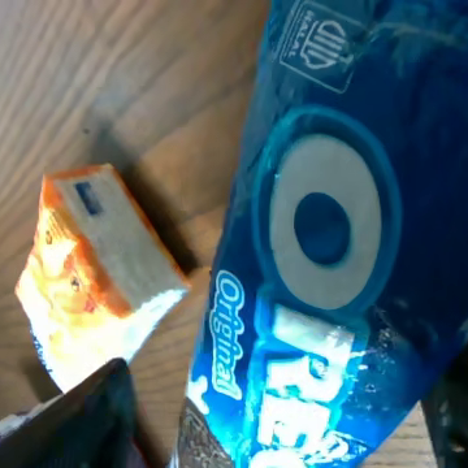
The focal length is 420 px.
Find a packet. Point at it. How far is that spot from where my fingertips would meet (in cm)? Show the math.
Where the fingertips would meet: pixel (267, 387), depth ≈ 9.5 cm
Packet: pixel (103, 284), depth ≈ 11.9 cm
Ahead = object depth - fingertip depth = 11.9 - 9.5 = 2.4 cm
Right of the fingertips ≈ -4.6 cm
Down from the fingertips ≈ -2.0 cm
Total distance = √(ahead² + right² + down²) = √(2.4² + (-4.6)² + (-2.0)²) = 5.6 cm
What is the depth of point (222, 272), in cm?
8.8
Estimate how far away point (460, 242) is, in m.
0.06
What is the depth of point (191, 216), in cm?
12.7
